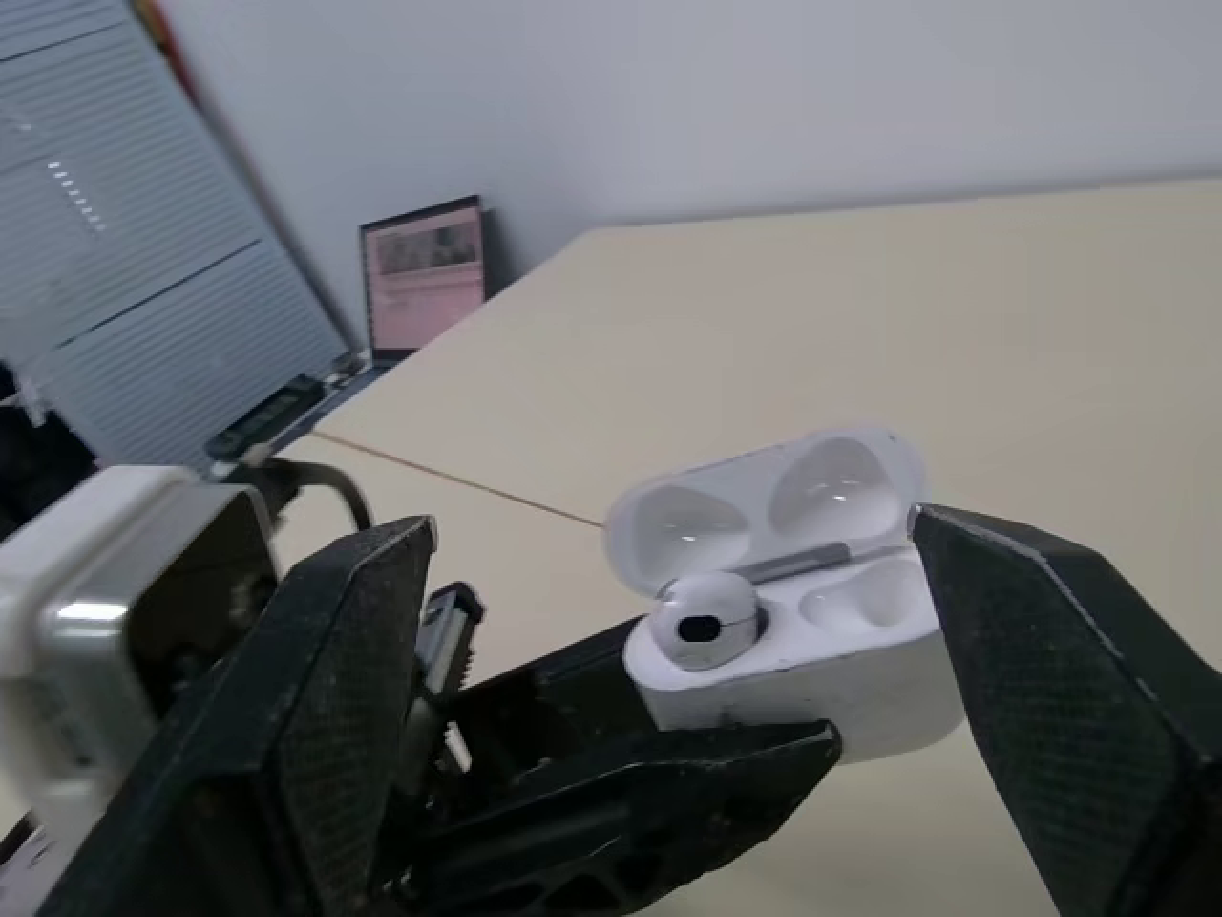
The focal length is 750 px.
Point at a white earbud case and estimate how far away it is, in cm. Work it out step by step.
Pixel: (804, 516)
Opposite edges: (756, 454), (798, 720)
Span in pixels = √((798 - 756)² + (720 - 454)²) = 269 px
Physical span ≈ 4.1 cm
Depth = focal length · physical span / span in pixels = 750 · 4.1 / 269 = 11.4 cm
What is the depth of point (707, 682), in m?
0.112
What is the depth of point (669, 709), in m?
0.116
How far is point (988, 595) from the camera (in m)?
0.082
